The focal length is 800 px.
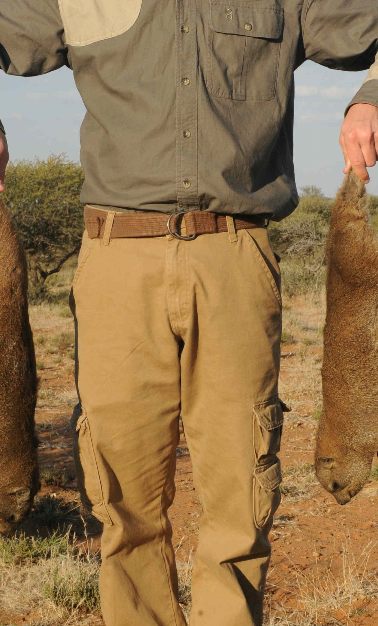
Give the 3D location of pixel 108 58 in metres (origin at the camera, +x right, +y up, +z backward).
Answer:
(-0.29, 0.93, -2.87)

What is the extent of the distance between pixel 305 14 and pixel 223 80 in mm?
433

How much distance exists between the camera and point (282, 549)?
18.3ft

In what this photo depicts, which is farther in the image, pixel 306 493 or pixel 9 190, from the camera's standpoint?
pixel 9 190

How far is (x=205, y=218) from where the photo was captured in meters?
2.76

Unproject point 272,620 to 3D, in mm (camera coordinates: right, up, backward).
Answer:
(441, -1627, -4309)

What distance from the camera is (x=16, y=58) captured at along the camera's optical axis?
2998 mm

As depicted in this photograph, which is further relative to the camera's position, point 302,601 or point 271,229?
point 271,229

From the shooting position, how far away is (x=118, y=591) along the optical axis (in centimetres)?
296

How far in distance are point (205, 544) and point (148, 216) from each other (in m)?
1.21

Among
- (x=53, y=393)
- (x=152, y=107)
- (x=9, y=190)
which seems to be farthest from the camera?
(x=9, y=190)

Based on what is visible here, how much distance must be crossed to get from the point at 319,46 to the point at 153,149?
753 mm

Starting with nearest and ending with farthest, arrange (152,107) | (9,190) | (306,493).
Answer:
(152,107) → (306,493) → (9,190)

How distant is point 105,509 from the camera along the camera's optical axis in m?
2.91

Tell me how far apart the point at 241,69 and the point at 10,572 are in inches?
139

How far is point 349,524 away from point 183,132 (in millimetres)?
4206

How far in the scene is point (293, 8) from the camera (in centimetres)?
289

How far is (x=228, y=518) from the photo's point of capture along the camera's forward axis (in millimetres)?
2894

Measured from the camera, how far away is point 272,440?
2.87 meters

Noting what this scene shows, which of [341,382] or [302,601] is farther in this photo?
[302,601]

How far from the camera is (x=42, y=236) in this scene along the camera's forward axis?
74.7 ft

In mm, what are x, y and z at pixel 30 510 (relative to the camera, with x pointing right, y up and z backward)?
(-707, -877, -3560)

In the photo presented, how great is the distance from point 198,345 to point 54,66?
48.1 inches
